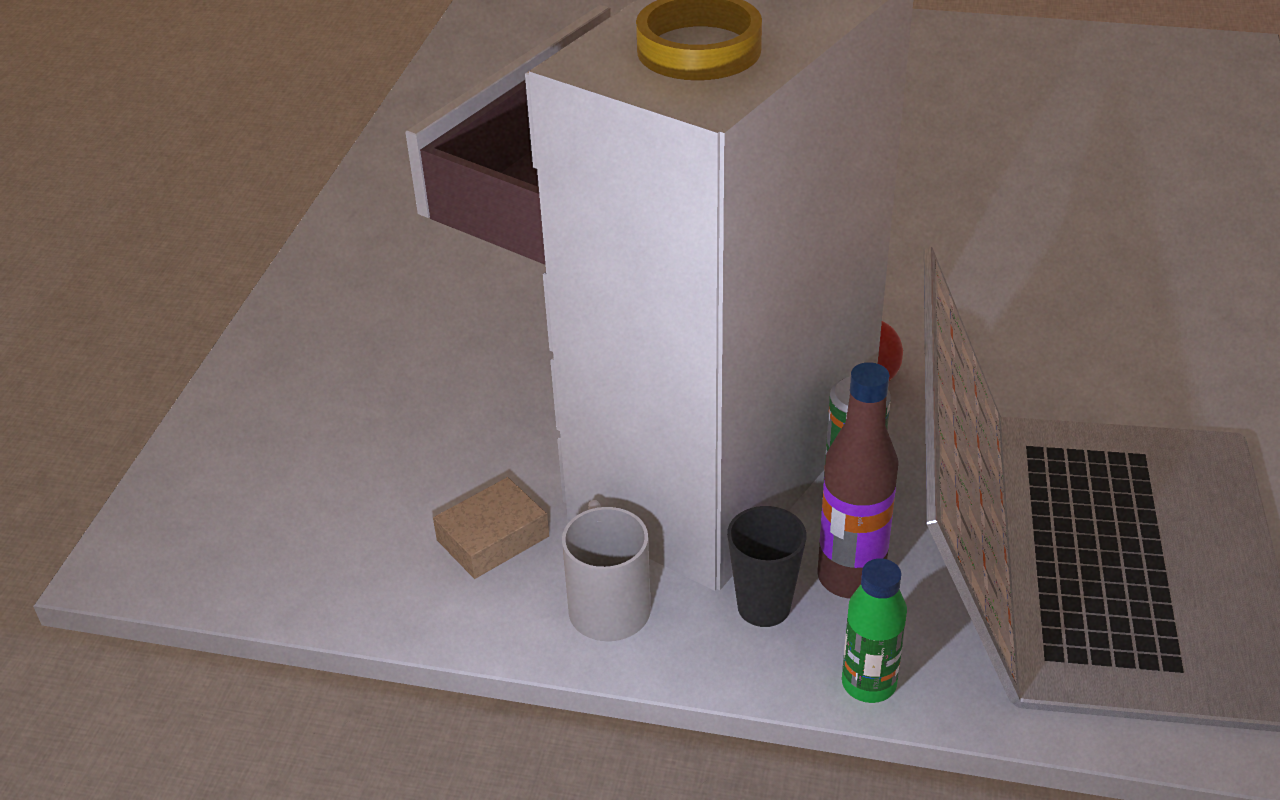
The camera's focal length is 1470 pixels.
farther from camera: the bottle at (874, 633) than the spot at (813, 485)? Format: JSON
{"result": false}
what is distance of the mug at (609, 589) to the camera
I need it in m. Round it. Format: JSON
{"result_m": 1.2}
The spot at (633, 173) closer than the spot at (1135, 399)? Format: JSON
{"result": true}
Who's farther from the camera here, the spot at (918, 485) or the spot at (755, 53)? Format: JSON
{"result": "spot at (918, 485)"}
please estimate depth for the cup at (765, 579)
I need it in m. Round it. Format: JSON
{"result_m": 1.2}
